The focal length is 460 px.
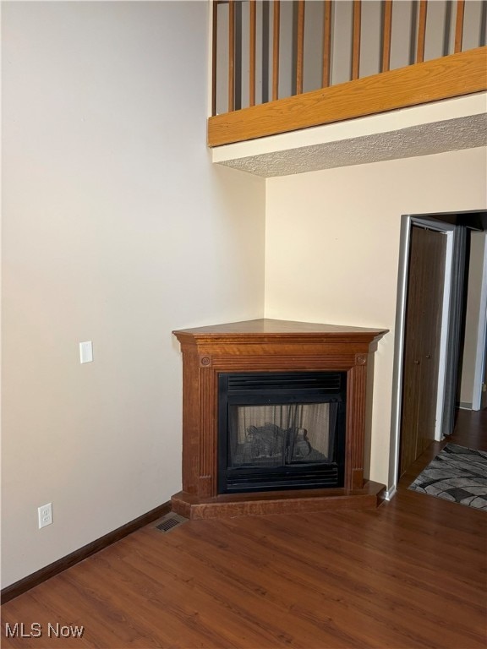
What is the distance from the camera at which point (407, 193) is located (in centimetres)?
287

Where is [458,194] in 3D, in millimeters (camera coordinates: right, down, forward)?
(1264, -762, 2709)

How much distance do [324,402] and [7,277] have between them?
1993mm

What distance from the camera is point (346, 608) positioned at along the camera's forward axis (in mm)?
2082

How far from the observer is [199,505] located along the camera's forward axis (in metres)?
2.84

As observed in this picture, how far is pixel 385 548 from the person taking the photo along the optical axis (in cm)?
256

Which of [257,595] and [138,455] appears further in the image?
[138,455]

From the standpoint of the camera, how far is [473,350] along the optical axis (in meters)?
5.33

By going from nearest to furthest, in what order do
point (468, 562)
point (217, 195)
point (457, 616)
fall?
point (457, 616), point (468, 562), point (217, 195)

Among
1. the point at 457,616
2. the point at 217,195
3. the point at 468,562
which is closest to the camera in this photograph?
the point at 457,616

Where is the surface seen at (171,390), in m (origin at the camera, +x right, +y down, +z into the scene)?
(-0.45, 0.41, 2.87)

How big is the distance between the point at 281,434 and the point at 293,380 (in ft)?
1.28

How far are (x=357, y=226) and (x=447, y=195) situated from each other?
0.58 metres

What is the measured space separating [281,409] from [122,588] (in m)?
1.36

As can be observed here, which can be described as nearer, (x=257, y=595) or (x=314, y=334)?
(x=257, y=595)

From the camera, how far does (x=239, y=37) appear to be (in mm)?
3252

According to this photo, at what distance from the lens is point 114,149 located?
2412 millimetres

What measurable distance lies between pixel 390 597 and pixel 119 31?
310 centimetres

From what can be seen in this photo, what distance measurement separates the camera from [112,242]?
2.44m

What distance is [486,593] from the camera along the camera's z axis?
7.22ft

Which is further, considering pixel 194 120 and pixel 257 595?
pixel 194 120

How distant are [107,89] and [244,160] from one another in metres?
0.90

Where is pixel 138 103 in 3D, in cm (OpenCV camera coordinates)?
(-57, -121, 252)
